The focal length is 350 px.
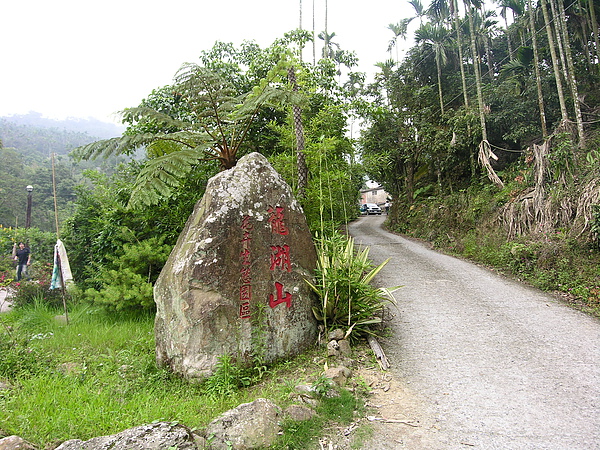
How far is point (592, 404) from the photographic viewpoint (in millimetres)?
2980

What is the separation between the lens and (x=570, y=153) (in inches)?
301

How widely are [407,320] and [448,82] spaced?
47.2ft

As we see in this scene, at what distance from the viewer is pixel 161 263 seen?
5.95 meters

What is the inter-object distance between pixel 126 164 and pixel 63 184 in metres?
24.0

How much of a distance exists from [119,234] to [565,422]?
6.44 metres

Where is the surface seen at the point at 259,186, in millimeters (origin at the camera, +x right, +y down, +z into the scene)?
(-487, -463, 4203)

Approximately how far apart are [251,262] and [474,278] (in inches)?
202

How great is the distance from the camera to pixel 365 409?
3.07 metres

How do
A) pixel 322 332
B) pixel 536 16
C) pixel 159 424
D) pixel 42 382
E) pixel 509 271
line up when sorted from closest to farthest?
pixel 159 424 → pixel 42 382 → pixel 322 332 → pixel 509 271 → pixel 536 16

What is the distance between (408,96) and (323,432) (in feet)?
51.1

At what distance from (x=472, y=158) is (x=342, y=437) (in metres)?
11.7

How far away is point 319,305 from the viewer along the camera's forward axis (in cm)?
443

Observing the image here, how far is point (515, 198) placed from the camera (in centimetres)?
860

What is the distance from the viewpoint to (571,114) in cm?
1206

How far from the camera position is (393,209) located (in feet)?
60.0

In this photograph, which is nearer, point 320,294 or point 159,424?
point 159,424

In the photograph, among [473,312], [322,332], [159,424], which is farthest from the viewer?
[473,312]

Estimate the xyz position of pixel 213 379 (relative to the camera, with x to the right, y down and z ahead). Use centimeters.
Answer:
(-85, 151, 342)

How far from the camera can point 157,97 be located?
8.63 meters

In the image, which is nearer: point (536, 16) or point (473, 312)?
point (473, 312)

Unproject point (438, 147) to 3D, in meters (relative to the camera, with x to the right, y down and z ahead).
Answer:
(5.20, -2.91, 13.13)

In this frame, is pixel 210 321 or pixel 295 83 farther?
pixel 295 83
